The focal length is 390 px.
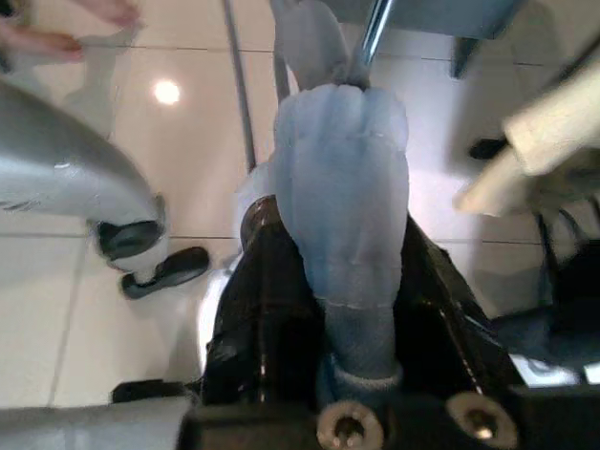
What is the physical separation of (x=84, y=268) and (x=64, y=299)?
2.79 inches

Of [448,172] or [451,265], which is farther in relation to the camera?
[448,172]

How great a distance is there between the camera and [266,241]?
0.07 m

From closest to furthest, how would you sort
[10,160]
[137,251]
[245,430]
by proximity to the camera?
1. [245,430]
2. [10,160]
3. [137,251]

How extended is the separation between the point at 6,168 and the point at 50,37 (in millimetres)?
893

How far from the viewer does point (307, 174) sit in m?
0.06

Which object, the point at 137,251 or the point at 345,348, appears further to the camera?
the point at 137,251

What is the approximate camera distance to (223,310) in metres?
0.06

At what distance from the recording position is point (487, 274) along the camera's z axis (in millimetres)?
853

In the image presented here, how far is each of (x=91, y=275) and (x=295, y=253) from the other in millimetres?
873

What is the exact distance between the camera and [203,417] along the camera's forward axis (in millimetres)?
57

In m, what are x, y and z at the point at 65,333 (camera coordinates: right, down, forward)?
(-0.473, 0.220, 0.775)

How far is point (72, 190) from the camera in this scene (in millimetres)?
335

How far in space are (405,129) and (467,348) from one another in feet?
0.11

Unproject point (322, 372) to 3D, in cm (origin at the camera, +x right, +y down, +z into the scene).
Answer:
(0.4, 2.3, 6.1)

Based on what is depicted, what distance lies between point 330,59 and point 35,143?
0.946 feet

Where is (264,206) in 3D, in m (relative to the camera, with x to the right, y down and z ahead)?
(-0.007, -0.004, 0.074)

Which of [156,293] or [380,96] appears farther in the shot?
[156,293]

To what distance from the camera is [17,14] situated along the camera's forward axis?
0.90 m

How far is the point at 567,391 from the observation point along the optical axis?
5.7 cm

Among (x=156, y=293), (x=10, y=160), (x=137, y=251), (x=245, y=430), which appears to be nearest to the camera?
(x=245, y=430)

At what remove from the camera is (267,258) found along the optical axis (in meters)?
0.06

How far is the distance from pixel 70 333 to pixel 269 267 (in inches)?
34.60
